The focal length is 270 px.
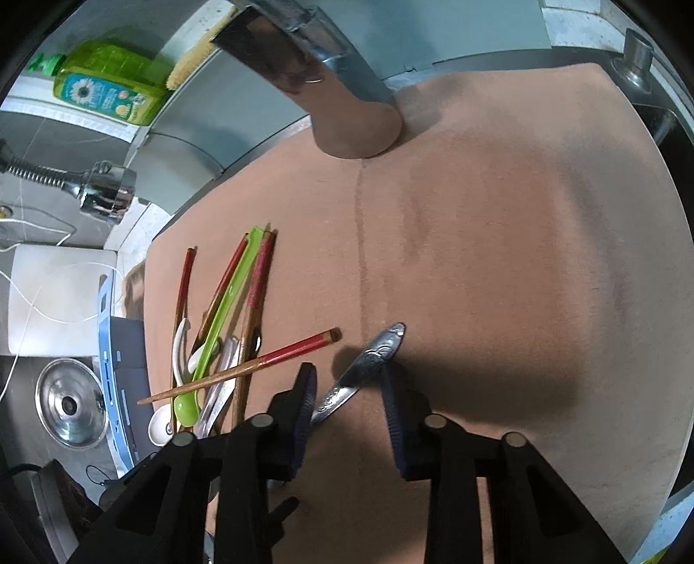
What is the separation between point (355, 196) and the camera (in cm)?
13.5

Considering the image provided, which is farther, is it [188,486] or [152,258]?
[152,258]

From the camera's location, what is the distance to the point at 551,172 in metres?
0.09

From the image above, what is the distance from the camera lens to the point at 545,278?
8.9cm

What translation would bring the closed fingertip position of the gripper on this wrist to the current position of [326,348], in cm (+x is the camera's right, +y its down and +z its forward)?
(-1.3, -1.2, 0.9)

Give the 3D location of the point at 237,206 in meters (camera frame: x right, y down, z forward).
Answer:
(-0.086, -0.073, 0.185)

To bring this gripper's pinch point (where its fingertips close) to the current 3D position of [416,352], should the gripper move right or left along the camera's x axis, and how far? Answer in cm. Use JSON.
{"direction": "right", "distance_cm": 2.9}

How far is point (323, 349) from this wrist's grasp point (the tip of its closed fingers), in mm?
20

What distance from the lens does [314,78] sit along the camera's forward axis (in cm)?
7.1

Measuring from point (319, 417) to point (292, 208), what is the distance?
0.405 ft

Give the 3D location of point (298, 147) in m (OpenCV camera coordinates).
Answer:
(-0.034, -0.105, 0.159)

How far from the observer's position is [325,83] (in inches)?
2.92

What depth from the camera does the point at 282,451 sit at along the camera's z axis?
2.71 inches

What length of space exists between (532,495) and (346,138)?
0.505 feet

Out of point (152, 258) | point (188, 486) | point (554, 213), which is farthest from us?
point (152, 258)

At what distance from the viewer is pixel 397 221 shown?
12.3 centimetres

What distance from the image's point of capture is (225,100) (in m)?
0.17

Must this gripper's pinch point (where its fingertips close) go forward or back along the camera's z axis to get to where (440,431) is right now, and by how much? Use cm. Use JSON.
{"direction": "back", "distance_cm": 5.5}

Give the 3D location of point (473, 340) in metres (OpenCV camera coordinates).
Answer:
(0.052, 0.016, 0.103)

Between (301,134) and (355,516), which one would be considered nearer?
(355,516)

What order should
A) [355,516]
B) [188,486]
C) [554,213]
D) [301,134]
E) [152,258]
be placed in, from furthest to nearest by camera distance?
[152,258]
[301,134]
[355,516]
[554,213]
[188,486]

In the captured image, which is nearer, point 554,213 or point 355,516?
point 554,213

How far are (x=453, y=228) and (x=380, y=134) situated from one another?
0.189ft

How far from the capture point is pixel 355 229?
0.438ft

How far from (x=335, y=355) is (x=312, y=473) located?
0.259 feet

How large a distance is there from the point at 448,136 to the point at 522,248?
68 millimetres

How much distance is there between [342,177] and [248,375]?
0.14m
